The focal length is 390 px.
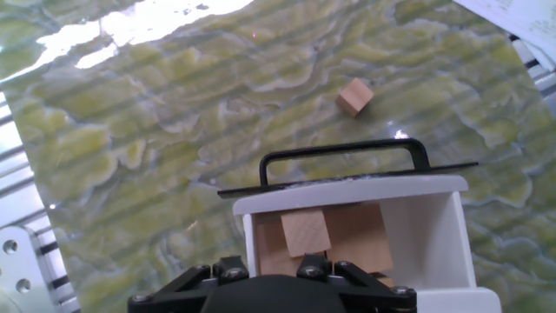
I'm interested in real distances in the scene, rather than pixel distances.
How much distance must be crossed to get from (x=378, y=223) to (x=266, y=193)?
4.02 inches

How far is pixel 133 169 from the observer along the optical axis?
464mm

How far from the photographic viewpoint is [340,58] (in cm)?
49.4

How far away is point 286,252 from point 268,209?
4.9 centimetres

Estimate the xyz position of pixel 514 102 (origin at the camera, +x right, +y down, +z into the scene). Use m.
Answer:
(0.293, -0.064, 0.494)

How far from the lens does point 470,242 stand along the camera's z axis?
0.464 meters

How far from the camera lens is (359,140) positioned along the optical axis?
18.92 inches

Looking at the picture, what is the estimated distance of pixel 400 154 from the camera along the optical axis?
1.568 feet

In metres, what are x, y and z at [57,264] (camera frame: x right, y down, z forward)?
(-0.252, 0.126, 0.445)

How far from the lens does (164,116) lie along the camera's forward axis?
1.557ft

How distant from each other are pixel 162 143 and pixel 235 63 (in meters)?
0.132

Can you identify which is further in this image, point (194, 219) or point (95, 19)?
point (95, 19)

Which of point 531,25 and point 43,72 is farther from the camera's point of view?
point 531,25

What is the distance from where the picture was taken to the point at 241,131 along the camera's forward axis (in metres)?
0.475

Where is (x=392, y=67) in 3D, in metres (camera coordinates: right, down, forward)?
(0.140, -0.108, 0.495)

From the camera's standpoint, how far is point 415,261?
1.240ft

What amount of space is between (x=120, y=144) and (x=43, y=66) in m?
0.136

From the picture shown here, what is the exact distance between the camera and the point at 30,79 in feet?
1.558

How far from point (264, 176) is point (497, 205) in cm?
31.7

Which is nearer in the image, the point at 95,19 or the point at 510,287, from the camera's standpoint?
the point at 510,287

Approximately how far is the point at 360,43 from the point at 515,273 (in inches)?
13.02
